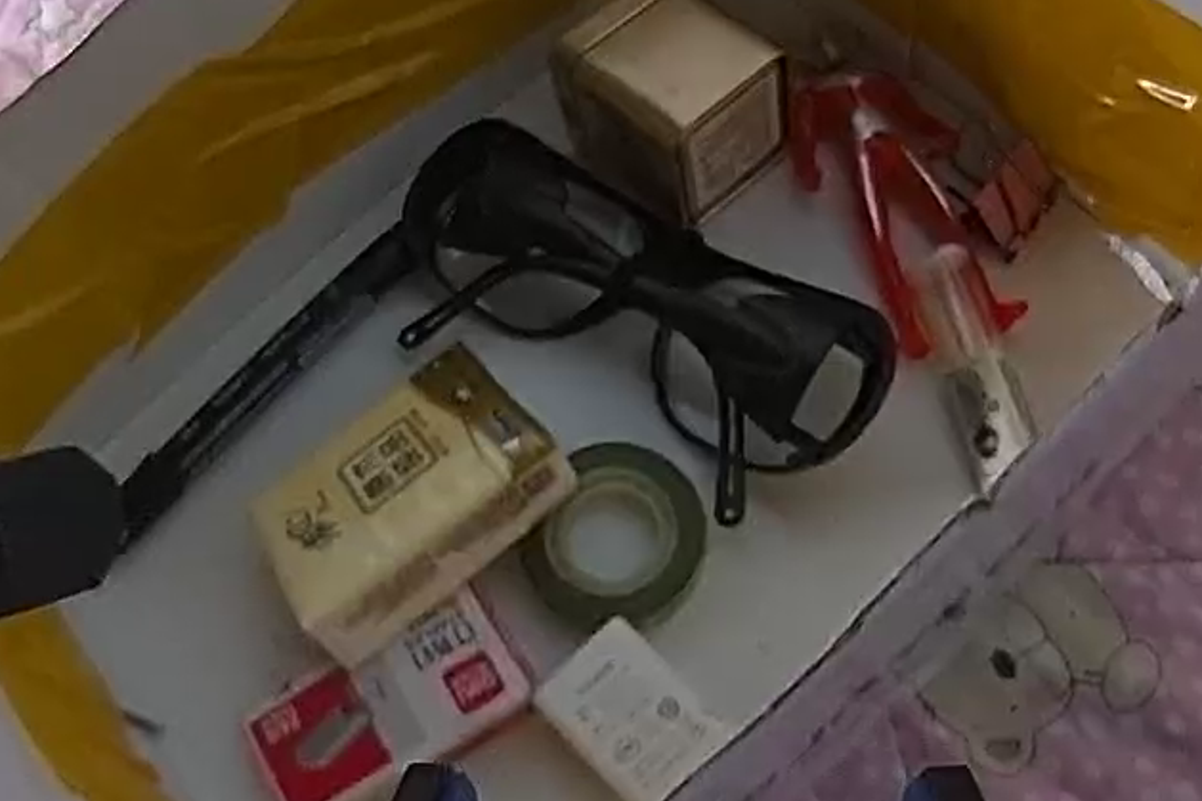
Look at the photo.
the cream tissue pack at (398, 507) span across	75 mm
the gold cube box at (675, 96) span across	69 mm
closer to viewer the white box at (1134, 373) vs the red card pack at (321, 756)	the white box
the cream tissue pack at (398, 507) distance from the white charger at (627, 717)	74 mm
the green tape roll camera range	302 mm
